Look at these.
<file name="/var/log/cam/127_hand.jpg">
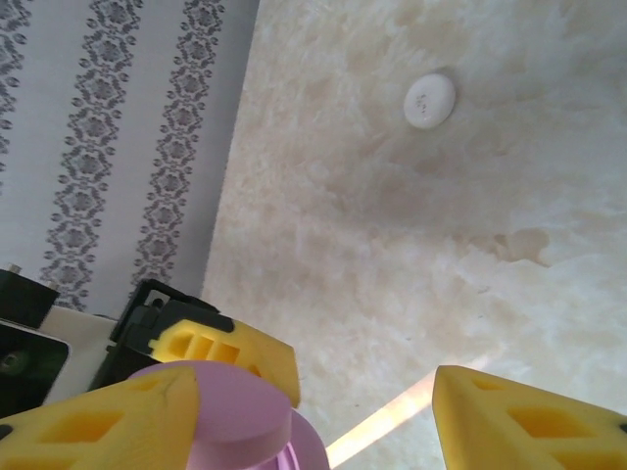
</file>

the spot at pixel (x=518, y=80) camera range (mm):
305
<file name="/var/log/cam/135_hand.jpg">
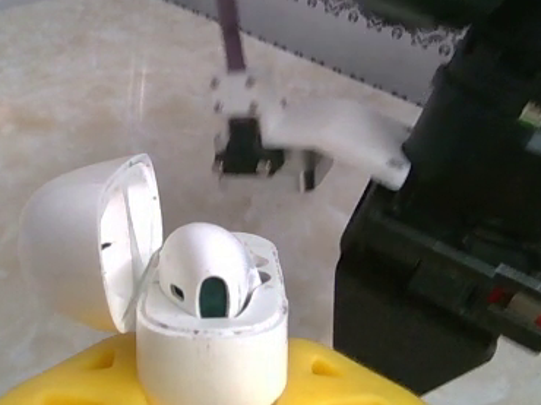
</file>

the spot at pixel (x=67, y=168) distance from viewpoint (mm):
440
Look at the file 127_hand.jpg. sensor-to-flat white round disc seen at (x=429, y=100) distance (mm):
344
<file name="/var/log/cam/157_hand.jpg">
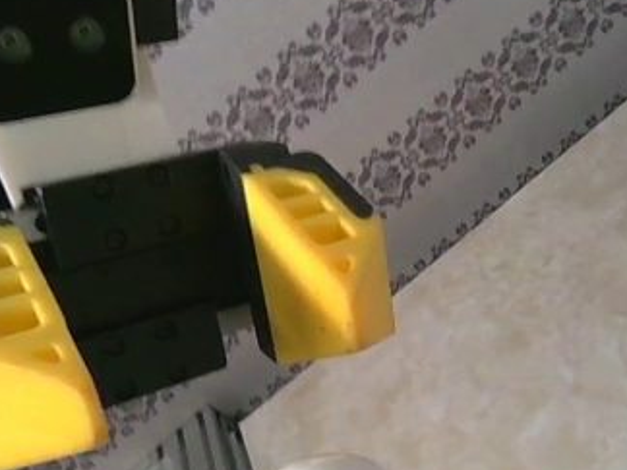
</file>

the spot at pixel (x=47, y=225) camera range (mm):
215
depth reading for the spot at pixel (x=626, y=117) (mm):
724
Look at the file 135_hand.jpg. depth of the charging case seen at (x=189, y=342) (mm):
67
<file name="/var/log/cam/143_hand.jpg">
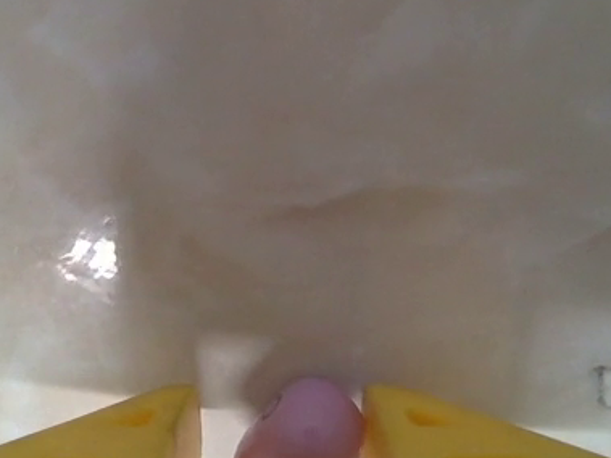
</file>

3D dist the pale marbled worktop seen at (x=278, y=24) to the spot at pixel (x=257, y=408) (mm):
58
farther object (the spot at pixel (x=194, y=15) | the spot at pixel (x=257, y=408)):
spot at pixel (x=257, y=408)
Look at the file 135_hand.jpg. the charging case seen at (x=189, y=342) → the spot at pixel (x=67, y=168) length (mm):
404
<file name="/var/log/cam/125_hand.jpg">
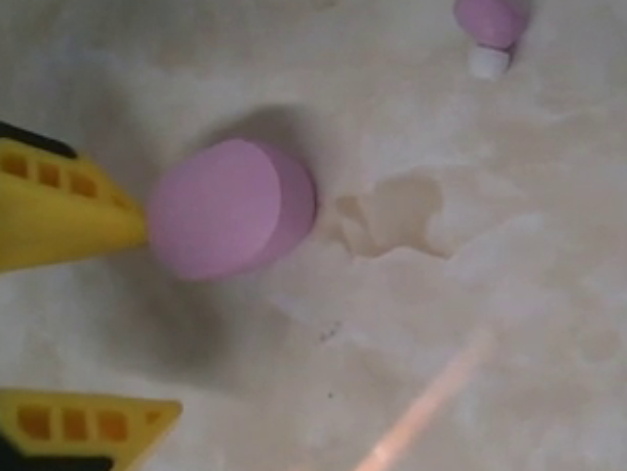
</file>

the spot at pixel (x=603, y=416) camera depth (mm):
222
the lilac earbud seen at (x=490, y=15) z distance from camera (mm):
235
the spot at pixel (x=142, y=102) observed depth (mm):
332
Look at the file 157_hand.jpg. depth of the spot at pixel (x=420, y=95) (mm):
759
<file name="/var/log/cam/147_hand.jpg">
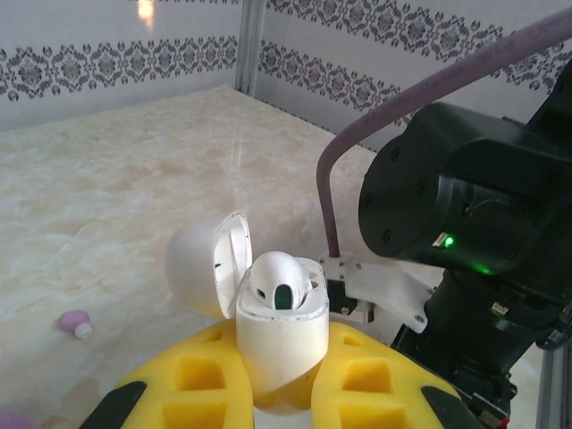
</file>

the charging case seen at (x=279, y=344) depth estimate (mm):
67
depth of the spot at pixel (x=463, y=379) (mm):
189
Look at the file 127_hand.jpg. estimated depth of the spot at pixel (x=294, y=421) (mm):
120
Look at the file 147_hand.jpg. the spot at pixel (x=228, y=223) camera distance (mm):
86
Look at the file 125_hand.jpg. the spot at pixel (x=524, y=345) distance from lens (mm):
237
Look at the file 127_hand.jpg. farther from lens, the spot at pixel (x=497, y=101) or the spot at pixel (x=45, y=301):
spot at pixel (x=497, y=101)
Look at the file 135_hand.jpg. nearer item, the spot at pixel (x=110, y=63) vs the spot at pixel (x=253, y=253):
spot at pixel (x=253, y=253)
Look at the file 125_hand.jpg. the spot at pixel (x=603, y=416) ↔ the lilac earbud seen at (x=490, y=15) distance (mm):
118
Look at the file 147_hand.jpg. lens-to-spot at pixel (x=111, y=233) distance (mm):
376
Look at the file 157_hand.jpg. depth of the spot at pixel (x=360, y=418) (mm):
663
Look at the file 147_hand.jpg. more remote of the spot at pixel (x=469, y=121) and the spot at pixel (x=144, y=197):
spot at pixel (x=144, y=197)
